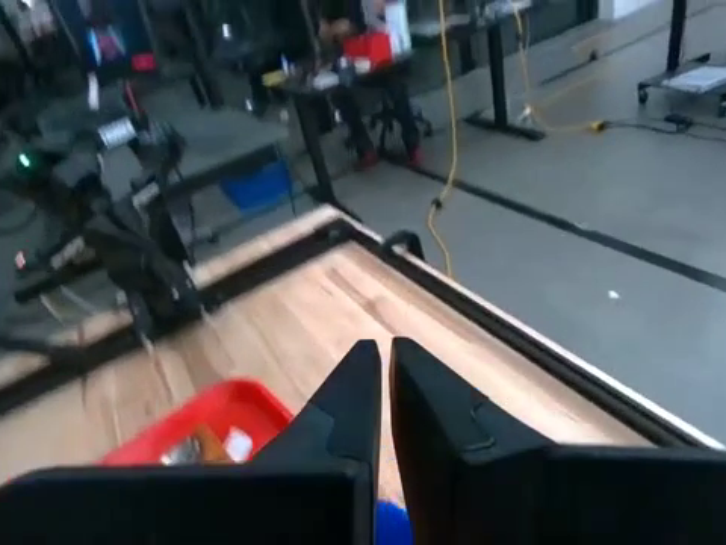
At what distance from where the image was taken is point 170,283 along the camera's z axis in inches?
32.51

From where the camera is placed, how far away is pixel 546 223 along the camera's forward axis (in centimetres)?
242.6

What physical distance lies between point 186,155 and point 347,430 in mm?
1300

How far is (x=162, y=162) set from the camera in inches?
33.83

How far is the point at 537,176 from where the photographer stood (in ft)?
9.26

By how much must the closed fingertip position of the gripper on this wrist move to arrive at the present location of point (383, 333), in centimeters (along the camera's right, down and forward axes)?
(2.5, 7.0, 60.8)

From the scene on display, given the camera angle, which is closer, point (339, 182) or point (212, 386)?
point (212, 386)

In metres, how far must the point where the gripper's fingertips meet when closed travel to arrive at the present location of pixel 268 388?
0.60

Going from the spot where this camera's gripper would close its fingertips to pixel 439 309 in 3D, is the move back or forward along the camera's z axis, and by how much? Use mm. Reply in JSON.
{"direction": "forward", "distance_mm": 625}

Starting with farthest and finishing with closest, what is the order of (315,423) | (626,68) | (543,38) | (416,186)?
1. (543,38)
2. (626,68)
3. (416,186)
4. (315,423)

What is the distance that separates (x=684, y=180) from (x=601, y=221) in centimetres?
51.8

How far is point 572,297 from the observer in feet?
6.45

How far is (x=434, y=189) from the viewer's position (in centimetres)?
295.9

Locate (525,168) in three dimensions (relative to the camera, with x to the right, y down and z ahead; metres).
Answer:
(0.938, -0.602, 2.923)

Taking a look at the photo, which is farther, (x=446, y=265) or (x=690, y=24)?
(x=690, y=24)

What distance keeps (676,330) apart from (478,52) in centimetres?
278.5

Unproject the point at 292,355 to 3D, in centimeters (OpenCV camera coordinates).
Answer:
(-10.4, 12.1, 72.1)

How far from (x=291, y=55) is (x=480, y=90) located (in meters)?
1.55

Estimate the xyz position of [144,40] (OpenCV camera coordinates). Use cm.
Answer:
(-47.5, -50.4, 103.4)

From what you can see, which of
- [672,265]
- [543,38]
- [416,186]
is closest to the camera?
[672,265]

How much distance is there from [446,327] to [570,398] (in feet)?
0.63

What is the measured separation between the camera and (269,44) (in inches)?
126.27

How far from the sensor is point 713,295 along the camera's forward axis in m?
1.81

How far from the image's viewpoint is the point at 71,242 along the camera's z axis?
603 millimetres

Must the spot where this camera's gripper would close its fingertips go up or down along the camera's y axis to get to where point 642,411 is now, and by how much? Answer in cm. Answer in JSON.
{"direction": "down", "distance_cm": 12.1}

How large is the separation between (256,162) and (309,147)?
63.56 inches

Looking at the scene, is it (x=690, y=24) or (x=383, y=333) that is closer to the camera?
(x=383, y=333)
